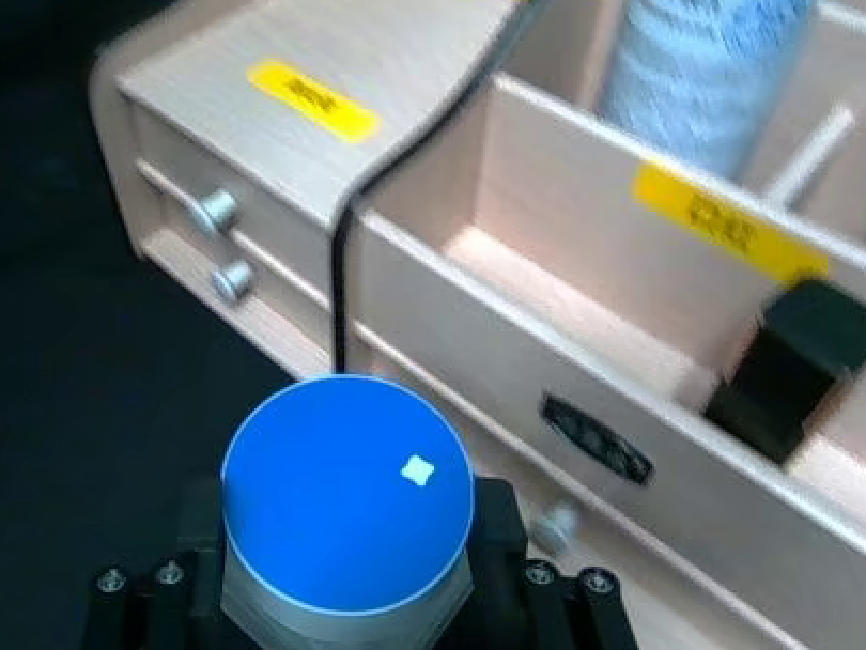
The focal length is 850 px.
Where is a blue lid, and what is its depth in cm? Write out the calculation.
Location: (349, 501)
Edge pixels: (225, 494), (471, 494)
Size in the image = 471 - 225 = 246 px
Actual size ~ 4.5 cm
Depth = focal length * actual size / size in the image = 850 * 4.5 / 246 = 15.5 cm
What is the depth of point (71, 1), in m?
0.480
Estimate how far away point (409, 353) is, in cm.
24.6
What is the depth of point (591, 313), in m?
0.257
